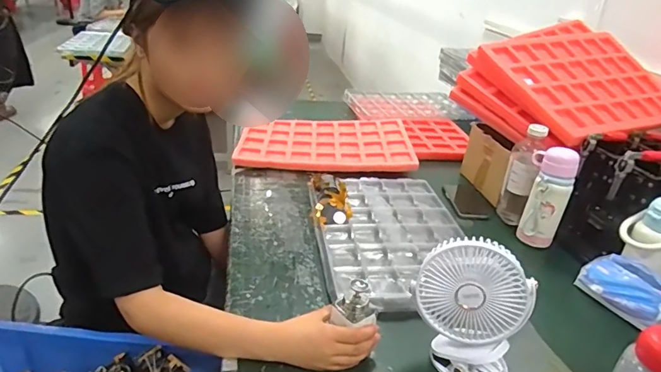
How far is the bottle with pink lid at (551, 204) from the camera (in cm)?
96.6
